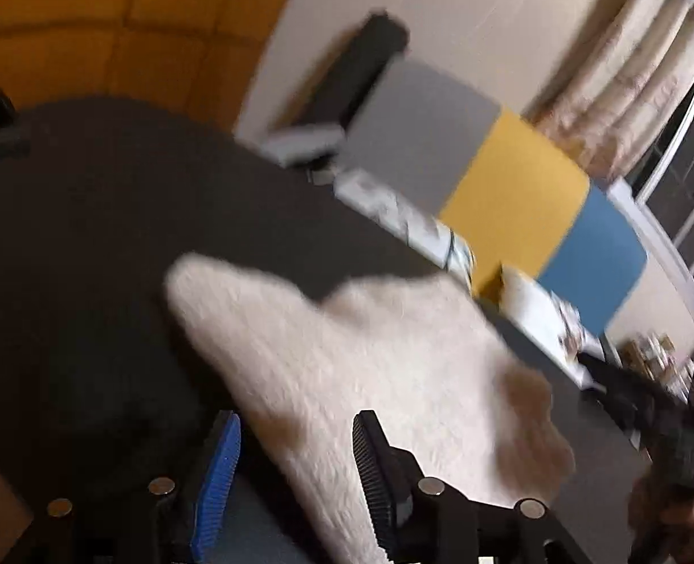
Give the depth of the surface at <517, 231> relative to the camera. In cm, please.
101.2
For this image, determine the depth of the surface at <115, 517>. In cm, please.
5.2
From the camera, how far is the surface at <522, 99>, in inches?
41.7
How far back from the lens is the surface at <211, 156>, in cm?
49.2
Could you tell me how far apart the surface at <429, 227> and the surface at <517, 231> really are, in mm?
337
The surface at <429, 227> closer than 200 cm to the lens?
yes
